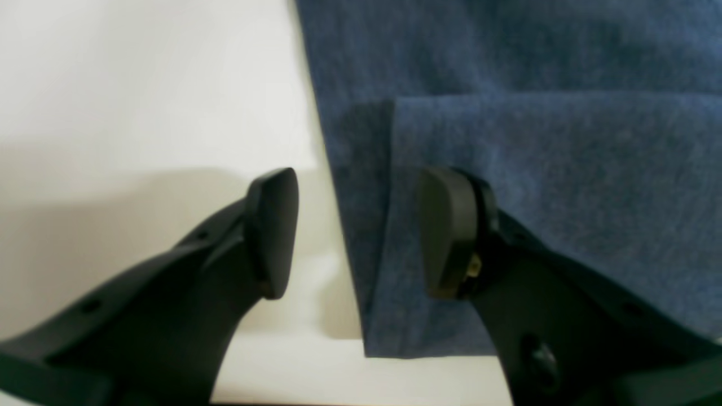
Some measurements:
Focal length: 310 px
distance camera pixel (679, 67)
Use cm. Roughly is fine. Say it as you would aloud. Twelve centimetres.
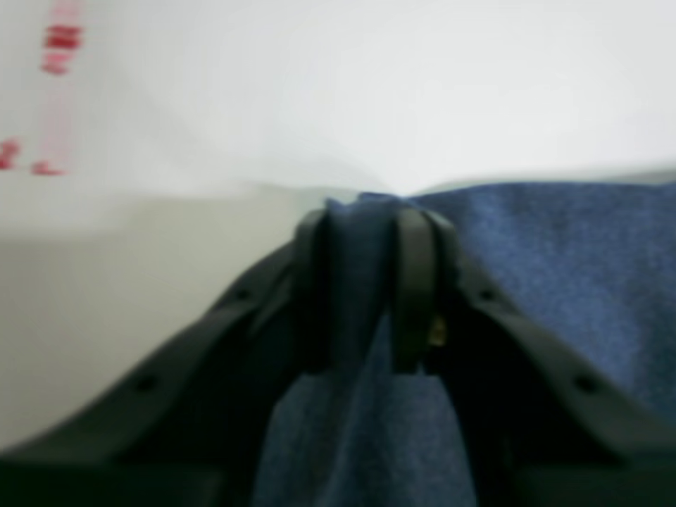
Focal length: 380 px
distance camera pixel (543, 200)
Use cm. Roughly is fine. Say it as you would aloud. Eleven centimetres.
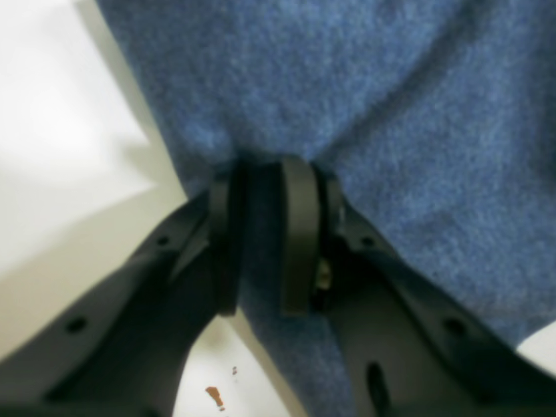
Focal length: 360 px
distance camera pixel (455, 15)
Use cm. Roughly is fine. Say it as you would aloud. Eleven centimetres.
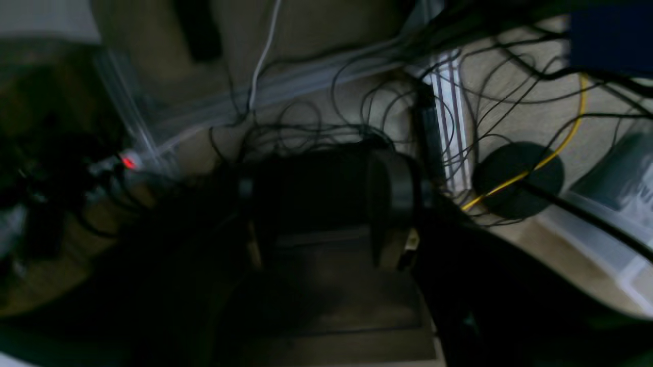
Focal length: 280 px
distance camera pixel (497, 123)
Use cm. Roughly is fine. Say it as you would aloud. Twenty-nine centimetres.
